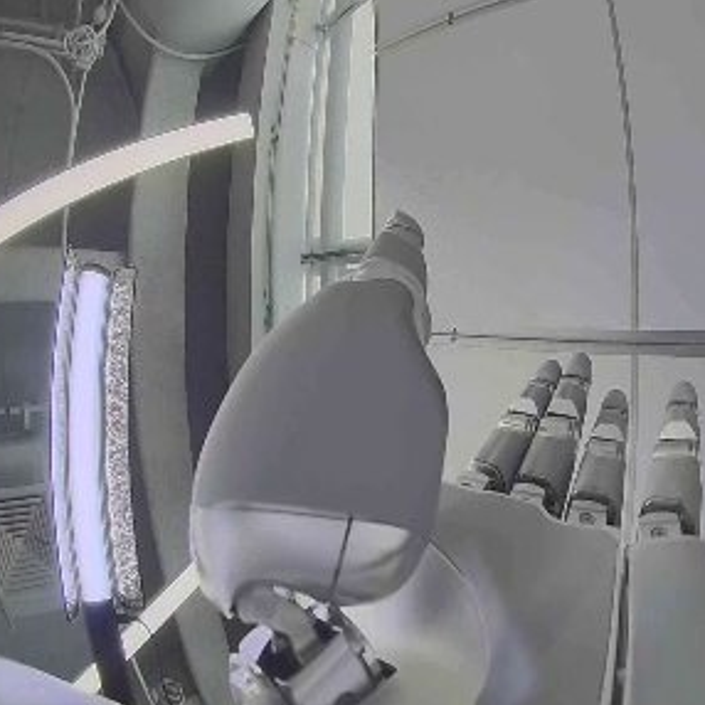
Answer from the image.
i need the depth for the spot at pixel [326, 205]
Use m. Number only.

1.486

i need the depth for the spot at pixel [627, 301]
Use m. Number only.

0.525

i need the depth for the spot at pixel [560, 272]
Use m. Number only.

0.621

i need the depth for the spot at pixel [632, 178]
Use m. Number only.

0.470

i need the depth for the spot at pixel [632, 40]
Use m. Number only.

0.399

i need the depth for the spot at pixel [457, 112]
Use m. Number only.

0.725

